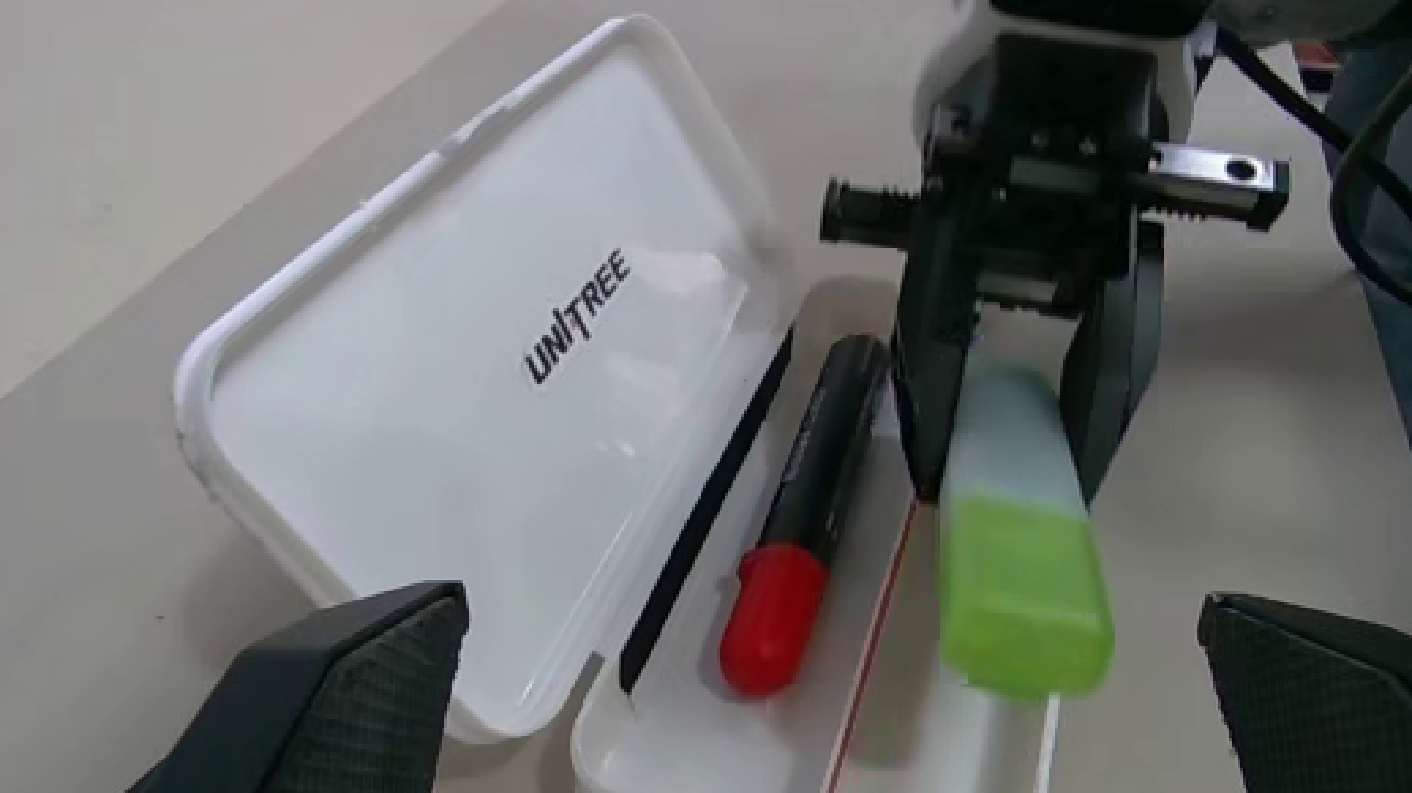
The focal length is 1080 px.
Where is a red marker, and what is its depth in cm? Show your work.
Location: (780, 595)
Endpoints: (773, 504), (843, 527)
Apparent size = sqrt((843 - 773)^2 + (527 - 504)^2) = 74 px
Real size ≈ 1.7 cm
Depth = focal length * real size / apparent size = 1080 * 1.7 / 74 = 24.8 cm
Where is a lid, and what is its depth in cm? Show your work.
Location: (489, 388)
Endpoints: (381, 192), (670, 547)
Apparent size = sqrt((670 - 381)^2 + (547 - 192)^2) = 458 px
Real size ≈ 9.7 cm
Depth = focal length * real size / apparent size = 1080 * 9.7 / 458 = 22.9 cm
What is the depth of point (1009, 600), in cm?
16.9
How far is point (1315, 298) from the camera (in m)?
0.342
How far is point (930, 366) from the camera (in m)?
0.215
